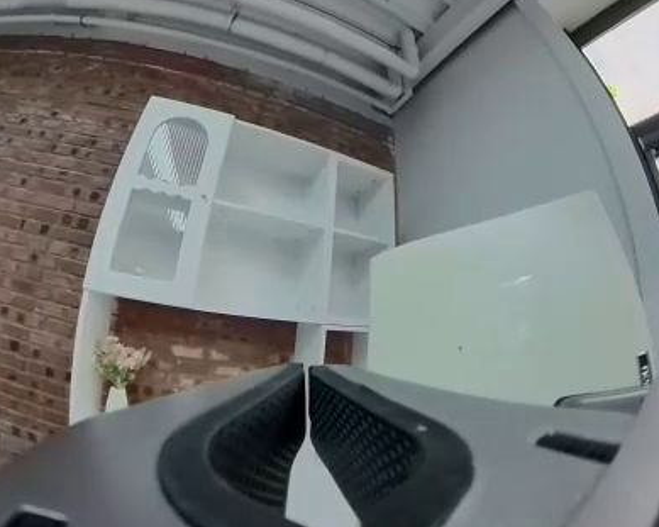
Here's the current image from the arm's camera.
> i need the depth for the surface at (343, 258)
Approximately 119.0 centimeters.
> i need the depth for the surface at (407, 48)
Approximately 120.4 centimeters.
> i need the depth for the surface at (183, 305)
Approximately 61.4 centimeters.
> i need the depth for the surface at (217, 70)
Approximately 111.3 centimeters.
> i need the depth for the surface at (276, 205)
Approximately 107.0 centimeters.
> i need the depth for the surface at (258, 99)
Approximately 120.7 centimeters.
